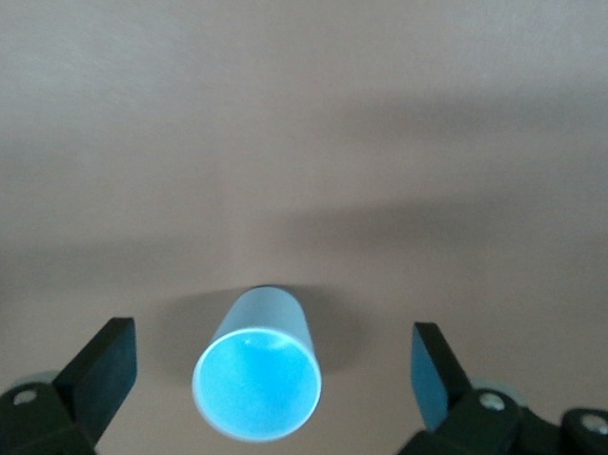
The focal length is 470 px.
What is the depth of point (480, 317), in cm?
37.1
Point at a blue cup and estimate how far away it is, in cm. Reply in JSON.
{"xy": [258, 380], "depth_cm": 33.5}
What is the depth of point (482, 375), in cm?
38.1
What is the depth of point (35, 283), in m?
0.35
